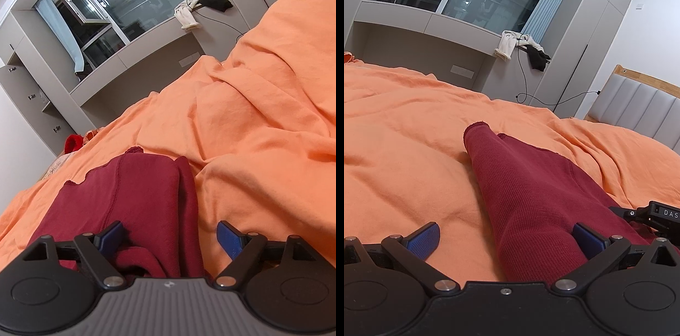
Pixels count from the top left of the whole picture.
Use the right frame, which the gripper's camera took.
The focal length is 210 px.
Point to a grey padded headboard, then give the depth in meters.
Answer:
[669,119], 0.959 meters

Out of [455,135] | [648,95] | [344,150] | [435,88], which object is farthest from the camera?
[648,95]

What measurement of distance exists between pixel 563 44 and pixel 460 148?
1.903 meters

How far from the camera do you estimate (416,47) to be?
1.720 metres

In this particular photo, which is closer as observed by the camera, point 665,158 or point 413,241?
point 413,241

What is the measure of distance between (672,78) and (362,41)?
278.2cm

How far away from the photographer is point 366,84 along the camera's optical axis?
12.96 inches

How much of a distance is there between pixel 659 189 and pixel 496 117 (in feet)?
1.643

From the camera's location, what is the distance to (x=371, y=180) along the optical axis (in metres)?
0.149

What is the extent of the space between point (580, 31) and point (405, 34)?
1.764 m

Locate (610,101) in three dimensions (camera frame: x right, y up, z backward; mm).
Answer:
(752, 520, -1399)

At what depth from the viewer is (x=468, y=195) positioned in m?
0.195

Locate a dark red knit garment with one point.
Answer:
(531, 185)

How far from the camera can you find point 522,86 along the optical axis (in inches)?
70.63

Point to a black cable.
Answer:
[524,78]

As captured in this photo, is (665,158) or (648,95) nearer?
(665,158)

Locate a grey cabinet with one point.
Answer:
(460, 33)

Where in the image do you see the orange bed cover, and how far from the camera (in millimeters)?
[380,141], 201 millimeters

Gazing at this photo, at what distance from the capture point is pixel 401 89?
15.08 inches

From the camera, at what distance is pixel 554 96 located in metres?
1.938

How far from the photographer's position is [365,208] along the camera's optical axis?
0.127m

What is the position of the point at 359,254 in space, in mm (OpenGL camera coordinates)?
(-65, -36, -64)
